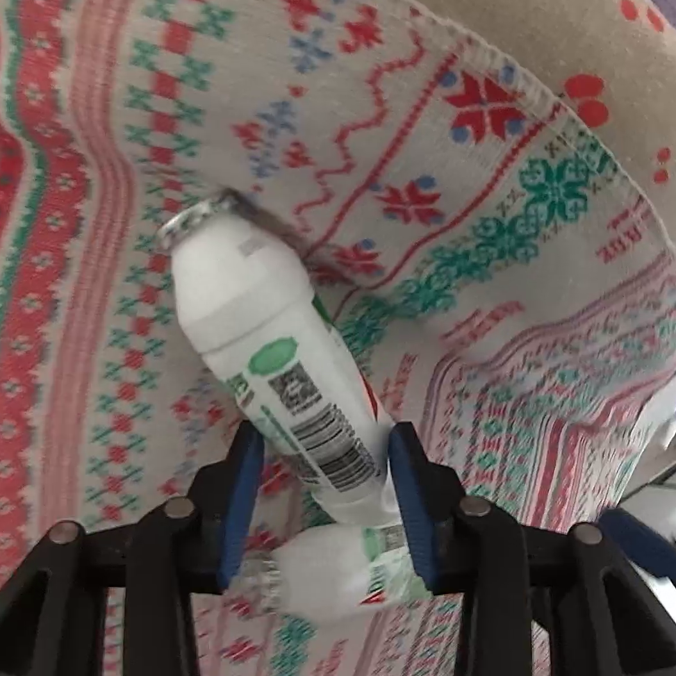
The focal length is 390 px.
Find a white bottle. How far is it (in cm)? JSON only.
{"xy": [254, 320], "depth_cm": 10.3}
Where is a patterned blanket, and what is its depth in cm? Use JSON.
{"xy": [15, 378], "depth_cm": 11.5}
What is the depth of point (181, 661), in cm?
4.3
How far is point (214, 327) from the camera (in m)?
0.10
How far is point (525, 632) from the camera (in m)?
0.05
